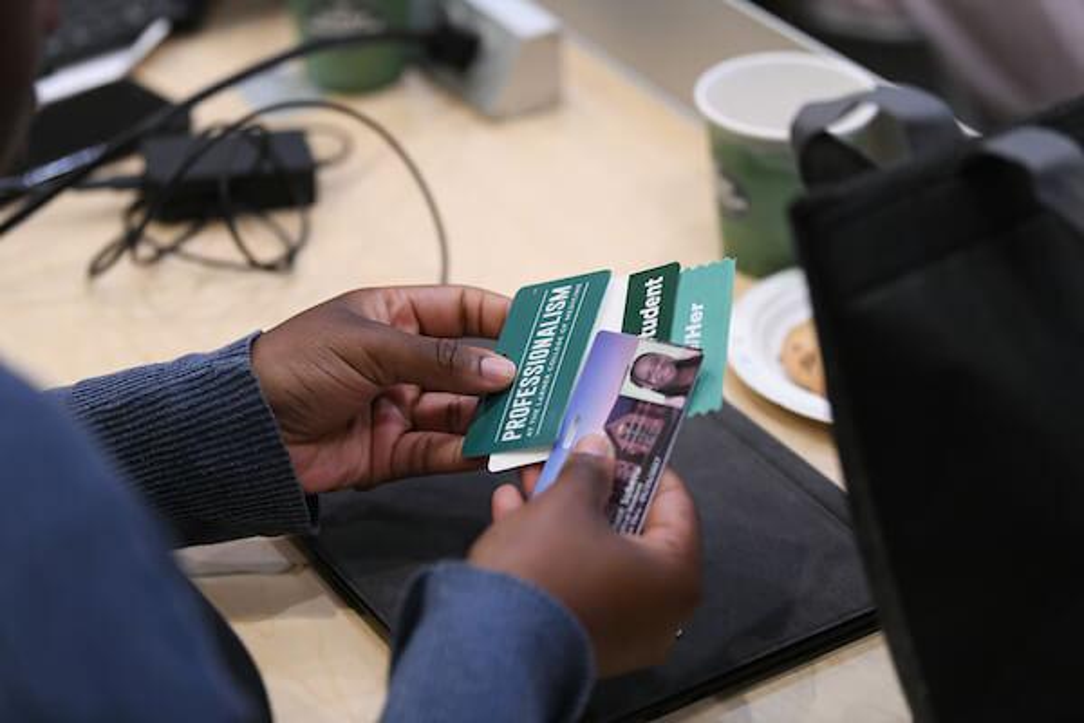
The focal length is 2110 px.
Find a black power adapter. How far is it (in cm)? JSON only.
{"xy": [226, 174], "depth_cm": 123.1}
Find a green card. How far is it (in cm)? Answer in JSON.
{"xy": [539, 364], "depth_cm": 96.1}
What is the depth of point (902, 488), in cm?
79.4
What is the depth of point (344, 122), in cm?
133.2
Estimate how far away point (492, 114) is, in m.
1.33
